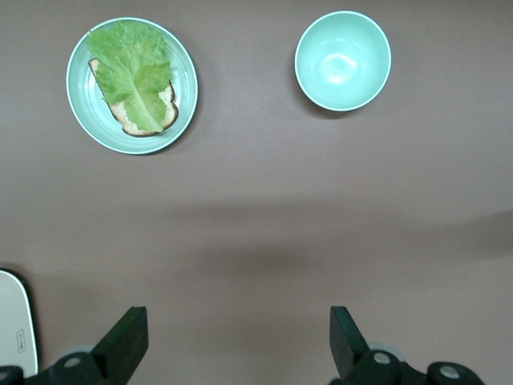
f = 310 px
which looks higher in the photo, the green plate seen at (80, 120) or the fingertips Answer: In the photo, the green plate seen at (80, 120) appears higher than the fingertips.
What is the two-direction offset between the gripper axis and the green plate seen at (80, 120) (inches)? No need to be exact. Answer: It's 10 in left and 6 in up.
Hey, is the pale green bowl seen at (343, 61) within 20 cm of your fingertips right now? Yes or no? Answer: no
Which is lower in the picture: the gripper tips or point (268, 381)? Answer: In the picture, point (268, 381) appears lower than the gripper tips.
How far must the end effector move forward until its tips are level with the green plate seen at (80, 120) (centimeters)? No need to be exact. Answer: Around 33 cm forward.
